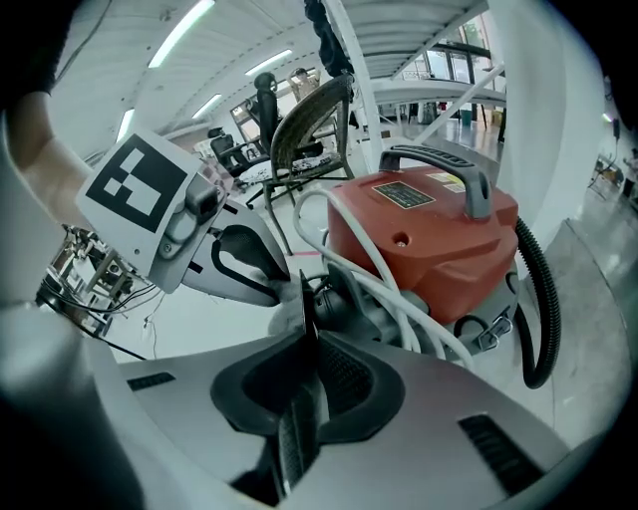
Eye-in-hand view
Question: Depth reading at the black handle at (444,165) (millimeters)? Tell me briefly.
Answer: The range from the camera to the black handle at (444,165) is 91 mm.

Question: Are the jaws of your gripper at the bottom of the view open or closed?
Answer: Closed or nearly closed

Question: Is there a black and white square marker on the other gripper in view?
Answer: Yes, the other gripper has a black and white square marker on it.

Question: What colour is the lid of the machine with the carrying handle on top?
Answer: Red

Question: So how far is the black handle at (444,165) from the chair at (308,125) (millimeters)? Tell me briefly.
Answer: The Euclidean distance from the black handle at (444,165) to the chair at (308,125) measures 432 mm.

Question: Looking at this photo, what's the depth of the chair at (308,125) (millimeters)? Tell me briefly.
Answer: The chair at (308,125) has a depth from the camera of 358 mm.

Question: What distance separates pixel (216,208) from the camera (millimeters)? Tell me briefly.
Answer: From where the picture was taken, pixel (216,208) is about 123 mm away.

